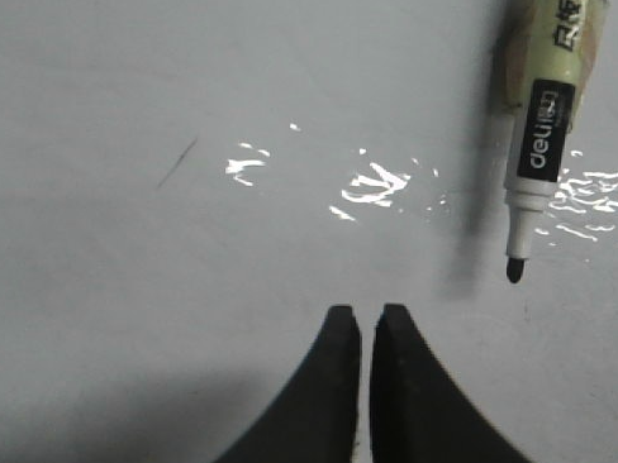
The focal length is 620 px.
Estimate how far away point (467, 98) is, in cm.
20.0
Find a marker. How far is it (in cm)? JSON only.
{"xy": [554, 46], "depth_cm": 17.9}
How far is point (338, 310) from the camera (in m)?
0.110
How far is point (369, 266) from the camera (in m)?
0.195
